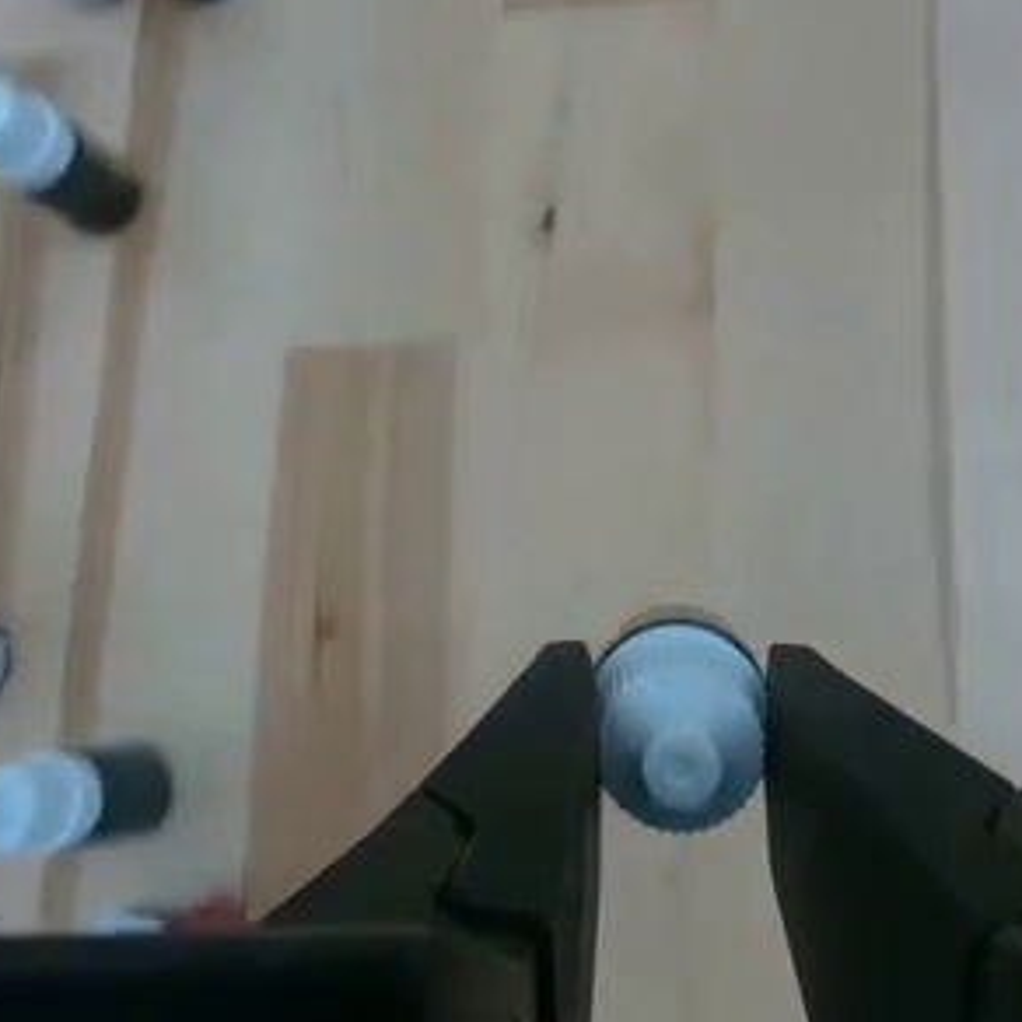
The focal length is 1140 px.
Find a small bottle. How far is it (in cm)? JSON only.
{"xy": [15, 131], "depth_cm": 22.1}
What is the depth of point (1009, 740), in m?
0.20
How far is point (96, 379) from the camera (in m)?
0.25
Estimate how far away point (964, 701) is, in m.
0.20
